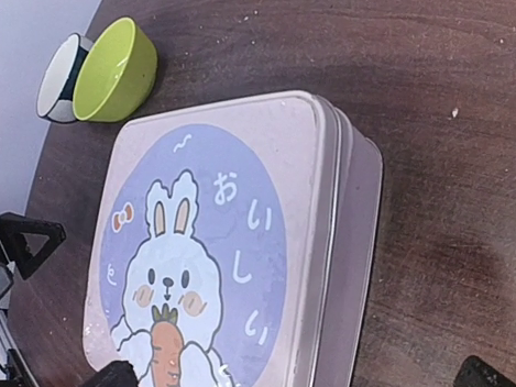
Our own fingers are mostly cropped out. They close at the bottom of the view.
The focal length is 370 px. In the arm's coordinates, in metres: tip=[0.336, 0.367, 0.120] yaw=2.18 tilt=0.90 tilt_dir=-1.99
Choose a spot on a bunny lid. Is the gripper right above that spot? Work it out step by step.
Bunny lid: pixel (213, 239)
Going straight down, the gripper lands at: (405, 344)
Offset right in the picture ≈ -0.075 m
Offset up in the picture ≈ 0.056 m
Picture right, in the arm's axes = (cos(yaw), sin(yaw)) = (cos(2.18), sin(2.18)) = (-0.572, 0.820)
Picture up, in the arm's axes = (-sin(yaw), cos(yaw)) = (-0.820, -0.572)
Move = offset right × picture right + offset up × picture up = -0.075 × (-0.572, 0.820) + 0.056 × (-0.820, -0.572) = (-0.003, -0.094) m
New position = tip + move = (0.336, 0.367) + (-0.003, -0.094) = (0.333, 0.273) m
Length of the move = √((-0.003)² + (-0.094)²) = 0.094 m
Lined up (within 0.02 m)? 0.094 ≥ 0.02, so no
